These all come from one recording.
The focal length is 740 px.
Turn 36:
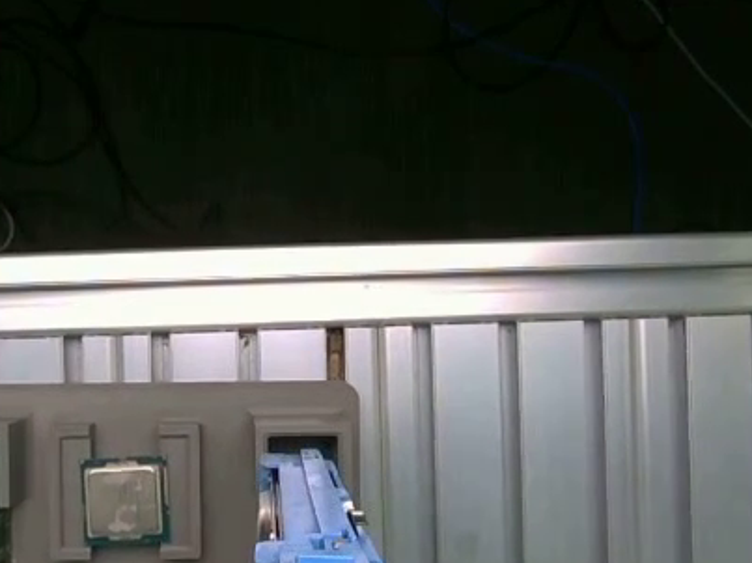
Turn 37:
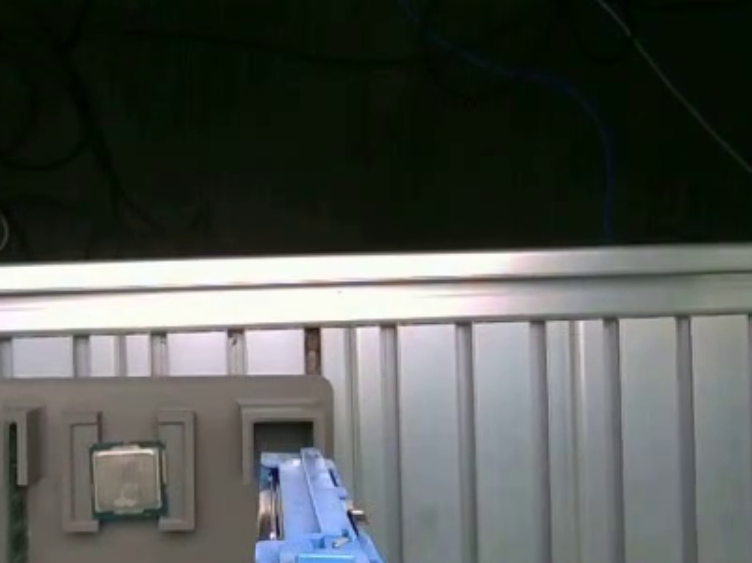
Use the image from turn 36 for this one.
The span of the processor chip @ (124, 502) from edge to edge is 4cm.
